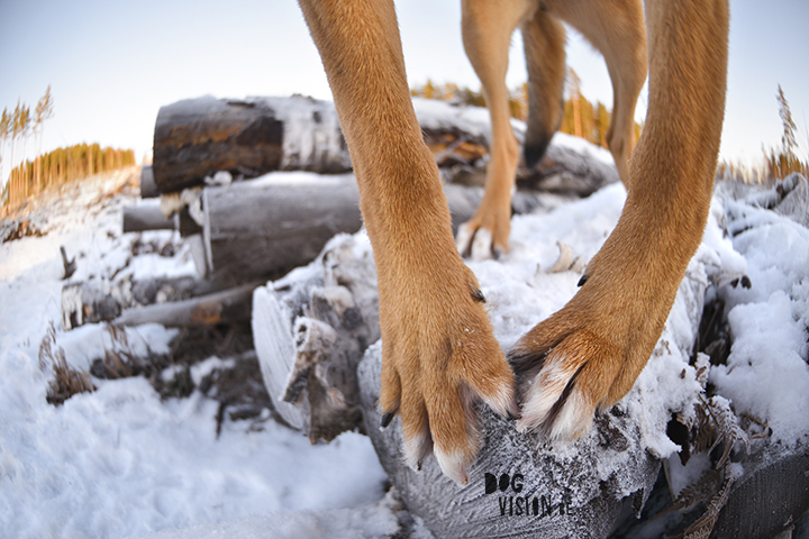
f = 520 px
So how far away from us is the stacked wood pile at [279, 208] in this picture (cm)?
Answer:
Roughly 157.2 cm from the viewpoint.
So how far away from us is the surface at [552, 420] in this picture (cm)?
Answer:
Roughly 76.8 cm from the viewpoint.
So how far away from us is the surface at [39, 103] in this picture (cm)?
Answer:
Roughly 108.7 cm from the viewpoint.
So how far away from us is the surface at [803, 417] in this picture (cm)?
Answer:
Roughly 87.3 cm from the viewpoint.
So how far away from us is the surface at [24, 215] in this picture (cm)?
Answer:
Roughly 108.9 cm from the viewpoint.
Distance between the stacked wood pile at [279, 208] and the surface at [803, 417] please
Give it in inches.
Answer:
~52.2 in
